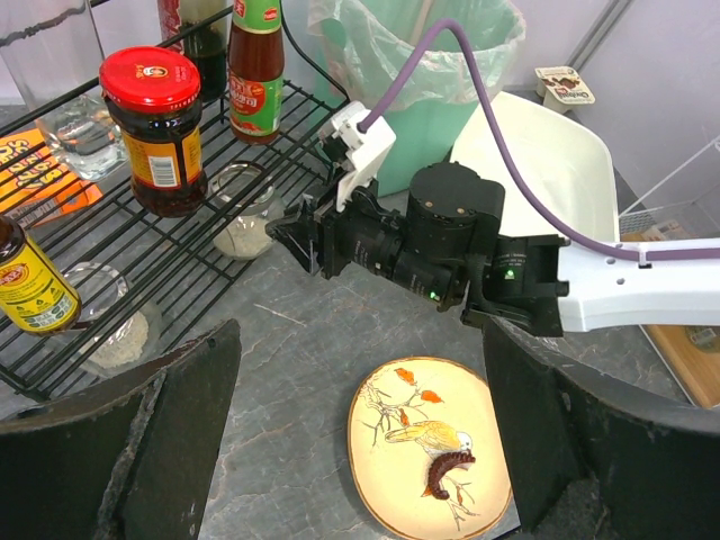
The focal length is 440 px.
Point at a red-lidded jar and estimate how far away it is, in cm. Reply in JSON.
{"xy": [151, 83], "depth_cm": 30.6}
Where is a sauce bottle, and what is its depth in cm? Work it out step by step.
Location: (255, 56)
Edge pixels: (230, 72), (281, 72)
Size in pixels = 281 − 230 = 51 px
Actual size ≈ 4.8 cm
Depth = focal length × actual size ÷ size in pixels = 440 × 4.8 ÷ 51 = 41.4 cm
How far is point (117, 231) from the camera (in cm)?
43.9
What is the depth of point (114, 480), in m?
0.074
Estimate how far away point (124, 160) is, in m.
0.423
